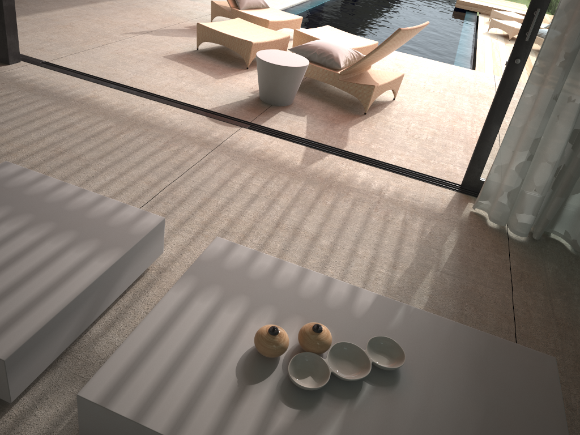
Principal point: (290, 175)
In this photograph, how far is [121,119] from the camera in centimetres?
366

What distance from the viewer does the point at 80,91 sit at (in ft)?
13.1

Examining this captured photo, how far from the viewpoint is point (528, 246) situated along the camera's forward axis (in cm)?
304

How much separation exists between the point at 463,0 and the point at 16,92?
12892 mm

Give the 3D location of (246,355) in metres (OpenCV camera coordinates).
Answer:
(-0.15, 0.60, 1.68)

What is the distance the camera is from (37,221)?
2.11 metres

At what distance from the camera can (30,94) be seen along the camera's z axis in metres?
3.79

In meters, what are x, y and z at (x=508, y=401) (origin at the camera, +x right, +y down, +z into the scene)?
(0.74, 0.76, 1.69)

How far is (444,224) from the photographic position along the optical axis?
10.2 feet

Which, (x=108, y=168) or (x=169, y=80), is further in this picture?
(x=169, y=80)

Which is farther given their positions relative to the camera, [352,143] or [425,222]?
[352,143]

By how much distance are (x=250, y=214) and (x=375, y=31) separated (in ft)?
24.8

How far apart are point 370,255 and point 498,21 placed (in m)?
10.4

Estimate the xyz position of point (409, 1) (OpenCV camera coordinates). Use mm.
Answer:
(3288, -4762, 13737)

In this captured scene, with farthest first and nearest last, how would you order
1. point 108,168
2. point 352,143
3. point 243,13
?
point 243,13
point 352,143
point 108,168

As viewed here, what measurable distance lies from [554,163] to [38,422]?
2791 mm

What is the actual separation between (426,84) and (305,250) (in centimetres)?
382

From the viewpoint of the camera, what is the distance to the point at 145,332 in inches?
66.6

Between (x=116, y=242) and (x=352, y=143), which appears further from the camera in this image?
(x=352, y=143)

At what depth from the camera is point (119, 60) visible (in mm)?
4820

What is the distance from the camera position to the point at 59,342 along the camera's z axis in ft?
5.79

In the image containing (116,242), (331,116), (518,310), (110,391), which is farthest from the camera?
(331,116)

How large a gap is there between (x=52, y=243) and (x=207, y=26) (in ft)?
12.6
